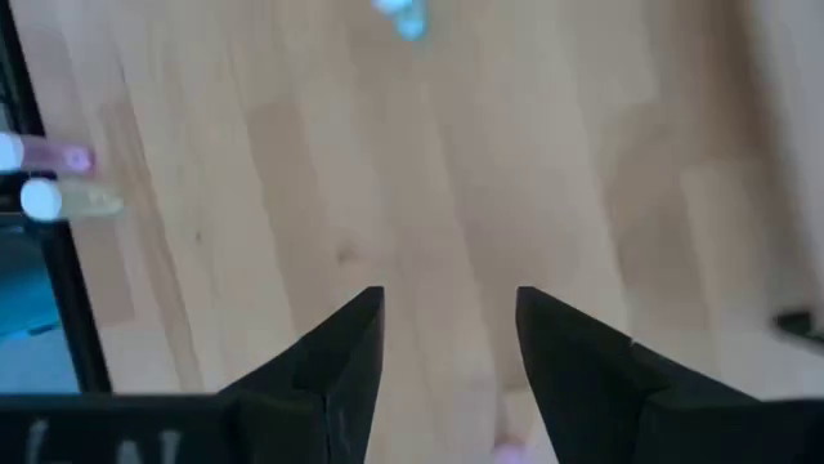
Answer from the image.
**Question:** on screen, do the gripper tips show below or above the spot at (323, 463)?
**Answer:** Above.

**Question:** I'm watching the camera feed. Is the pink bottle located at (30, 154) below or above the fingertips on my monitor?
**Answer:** Above.

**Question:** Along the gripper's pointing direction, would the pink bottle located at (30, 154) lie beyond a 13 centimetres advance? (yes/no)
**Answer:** Yes.

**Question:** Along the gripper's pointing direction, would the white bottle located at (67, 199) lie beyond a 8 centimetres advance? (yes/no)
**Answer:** Yes.

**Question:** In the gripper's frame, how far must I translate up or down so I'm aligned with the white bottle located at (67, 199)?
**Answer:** 0.028 metres down.

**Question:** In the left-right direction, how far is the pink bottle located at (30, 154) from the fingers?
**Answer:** 0.288 metres to the left.

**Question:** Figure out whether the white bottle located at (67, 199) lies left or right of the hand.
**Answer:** Left.

